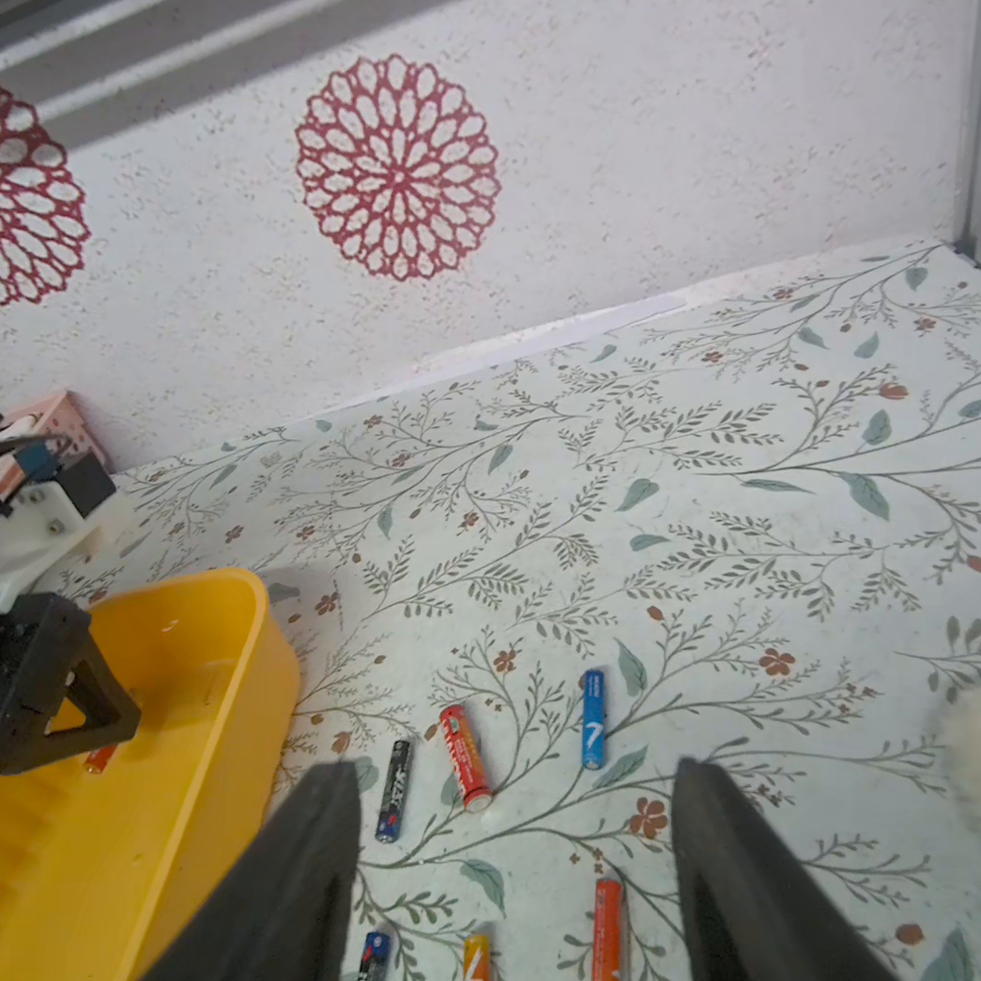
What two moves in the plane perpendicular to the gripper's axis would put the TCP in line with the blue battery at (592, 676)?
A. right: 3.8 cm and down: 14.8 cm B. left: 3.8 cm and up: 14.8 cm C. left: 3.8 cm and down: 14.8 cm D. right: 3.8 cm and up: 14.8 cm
A

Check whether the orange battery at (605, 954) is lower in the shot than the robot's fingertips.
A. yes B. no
A

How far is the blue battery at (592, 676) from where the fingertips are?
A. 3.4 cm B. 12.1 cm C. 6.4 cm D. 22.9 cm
D

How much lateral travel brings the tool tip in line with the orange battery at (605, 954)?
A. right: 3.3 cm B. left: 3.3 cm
A

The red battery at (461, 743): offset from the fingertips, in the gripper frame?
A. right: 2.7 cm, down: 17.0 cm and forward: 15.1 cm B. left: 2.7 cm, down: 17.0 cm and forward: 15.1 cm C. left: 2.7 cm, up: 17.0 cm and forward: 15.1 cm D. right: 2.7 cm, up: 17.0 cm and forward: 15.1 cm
B

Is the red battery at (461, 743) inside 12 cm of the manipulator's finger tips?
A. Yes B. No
B

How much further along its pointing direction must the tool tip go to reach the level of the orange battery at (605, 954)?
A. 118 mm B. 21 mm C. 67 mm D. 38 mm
C

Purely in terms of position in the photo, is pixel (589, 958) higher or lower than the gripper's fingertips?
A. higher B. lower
B

